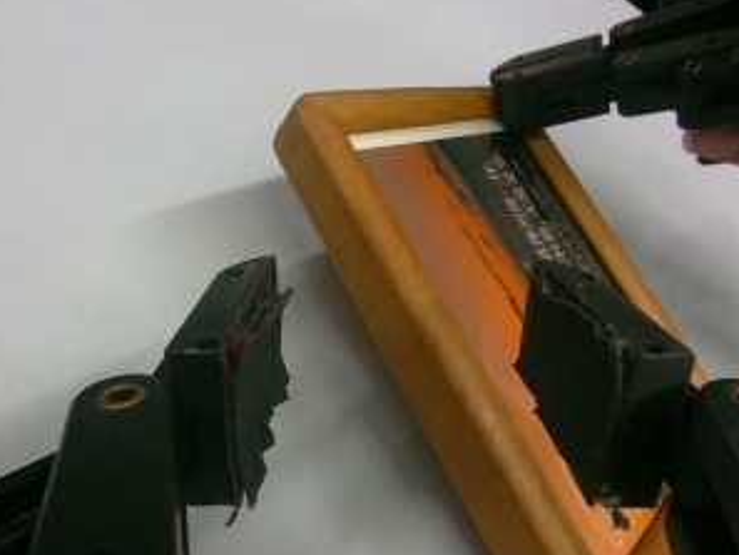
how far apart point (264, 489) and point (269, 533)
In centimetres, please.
Around 1.3 cm, point to point.
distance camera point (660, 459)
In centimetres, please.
It's 7.7 cm away.
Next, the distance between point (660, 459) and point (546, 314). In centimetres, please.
I'd say 2.8 cm.
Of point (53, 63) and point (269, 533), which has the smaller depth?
Point (269, 533).
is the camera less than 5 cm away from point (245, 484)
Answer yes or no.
No.
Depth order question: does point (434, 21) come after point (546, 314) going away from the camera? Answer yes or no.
Yes.
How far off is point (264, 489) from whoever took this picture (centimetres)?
Roughly 15.8 cm from the viewpoint.
